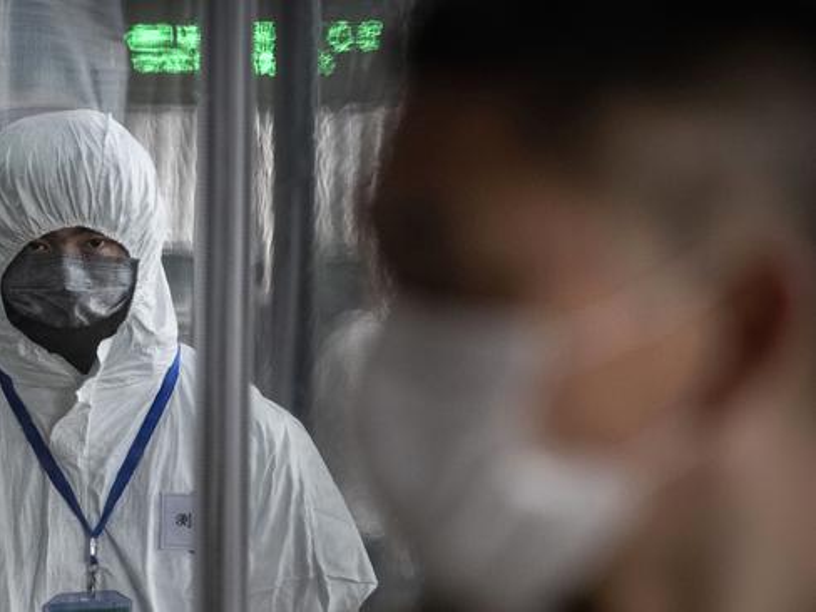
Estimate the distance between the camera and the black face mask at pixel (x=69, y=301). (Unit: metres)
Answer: 2.75
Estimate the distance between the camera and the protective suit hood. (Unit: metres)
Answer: 2.77
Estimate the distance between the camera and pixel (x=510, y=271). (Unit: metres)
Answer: 2.06
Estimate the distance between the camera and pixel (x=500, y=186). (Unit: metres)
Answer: 2.04
